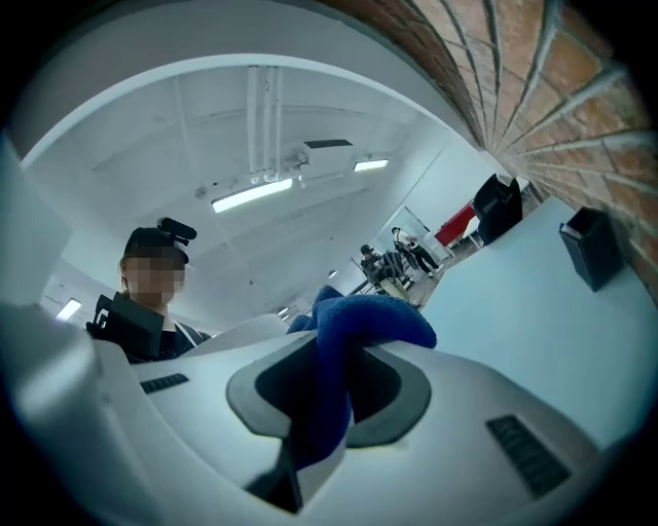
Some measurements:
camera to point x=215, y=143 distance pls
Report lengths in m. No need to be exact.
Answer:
1.3 m
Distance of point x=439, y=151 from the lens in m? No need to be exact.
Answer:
2.9 m
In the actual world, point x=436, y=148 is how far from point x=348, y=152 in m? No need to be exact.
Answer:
2.5 m
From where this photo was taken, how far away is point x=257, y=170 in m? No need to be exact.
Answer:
1.7 m
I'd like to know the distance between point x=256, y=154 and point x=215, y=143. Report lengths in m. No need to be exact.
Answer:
0.6 m
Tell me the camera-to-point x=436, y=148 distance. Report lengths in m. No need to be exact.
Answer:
2.9 m
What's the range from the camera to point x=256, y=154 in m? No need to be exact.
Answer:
1.5 m
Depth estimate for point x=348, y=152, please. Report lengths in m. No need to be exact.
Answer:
2.4 m
